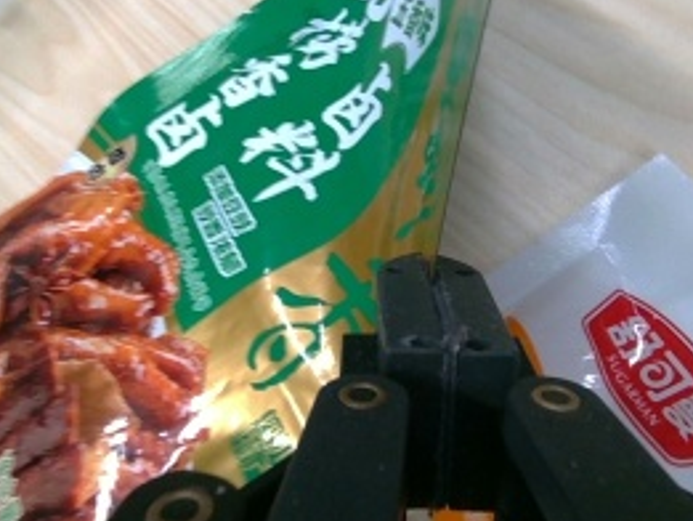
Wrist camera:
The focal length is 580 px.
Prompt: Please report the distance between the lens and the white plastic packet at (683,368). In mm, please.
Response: 128 mm

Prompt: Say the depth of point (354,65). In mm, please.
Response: 170 mm

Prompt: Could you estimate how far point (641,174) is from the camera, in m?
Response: 0.16 m

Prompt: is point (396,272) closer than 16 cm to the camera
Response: yes

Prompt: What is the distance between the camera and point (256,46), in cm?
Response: 19 cm

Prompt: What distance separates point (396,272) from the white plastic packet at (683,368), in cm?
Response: 8 cm

